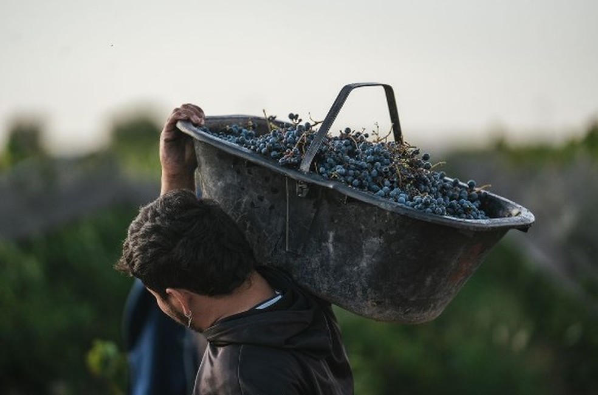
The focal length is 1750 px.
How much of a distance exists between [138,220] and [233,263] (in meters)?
0.26

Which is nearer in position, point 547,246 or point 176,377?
point 176,377

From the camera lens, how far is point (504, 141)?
17937 millimetres

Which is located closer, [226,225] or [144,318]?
[226,225]

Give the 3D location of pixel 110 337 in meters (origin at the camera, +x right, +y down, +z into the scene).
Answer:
(-1.35, 1.00, 12.48)

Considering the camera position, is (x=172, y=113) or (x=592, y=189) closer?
(x=172, y=113)

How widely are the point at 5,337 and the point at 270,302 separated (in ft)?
24.9

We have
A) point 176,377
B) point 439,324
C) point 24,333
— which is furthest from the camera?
point 439,324

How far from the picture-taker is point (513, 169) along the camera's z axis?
1666 cm

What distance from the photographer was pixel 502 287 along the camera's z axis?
1469 centimetres

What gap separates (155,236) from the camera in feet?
13.7

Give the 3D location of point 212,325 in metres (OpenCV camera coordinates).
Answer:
(-0.22, 0.32, 4.36)

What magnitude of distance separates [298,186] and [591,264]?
9.02 metres

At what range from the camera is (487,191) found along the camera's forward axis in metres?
4.80

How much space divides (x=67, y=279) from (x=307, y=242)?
29.7 feet

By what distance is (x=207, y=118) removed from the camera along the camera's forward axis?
4820 mm

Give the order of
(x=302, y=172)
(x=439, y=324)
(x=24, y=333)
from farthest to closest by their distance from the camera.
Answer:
(x=439, y=324) > (x=24, y=333) > (x=302, y=172)

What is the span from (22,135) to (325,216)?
36.3ft

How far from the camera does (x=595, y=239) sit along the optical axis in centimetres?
1273

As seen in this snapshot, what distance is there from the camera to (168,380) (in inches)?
288

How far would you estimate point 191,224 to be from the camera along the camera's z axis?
4207 millimetres

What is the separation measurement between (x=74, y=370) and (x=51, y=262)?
1574 mm

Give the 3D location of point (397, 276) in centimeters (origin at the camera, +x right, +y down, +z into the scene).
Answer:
(24, 19, 420)
